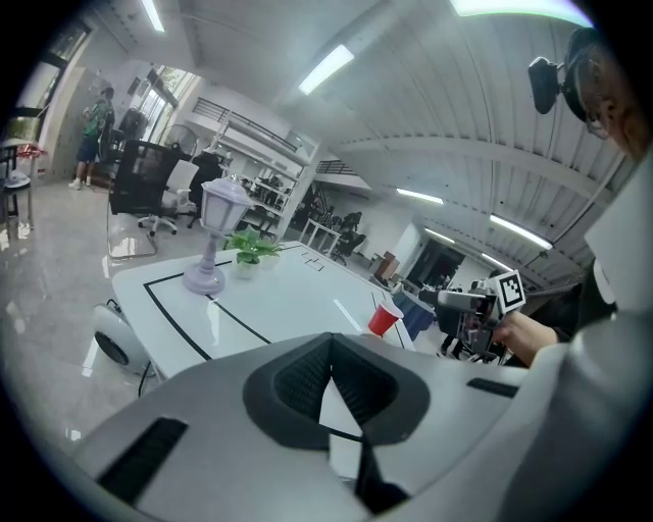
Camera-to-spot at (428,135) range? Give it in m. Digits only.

1.73

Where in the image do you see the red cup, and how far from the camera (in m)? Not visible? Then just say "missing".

(385,319), 0.37 m

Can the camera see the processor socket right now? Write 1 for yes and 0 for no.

0

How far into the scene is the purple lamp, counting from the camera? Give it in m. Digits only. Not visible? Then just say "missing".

0.19

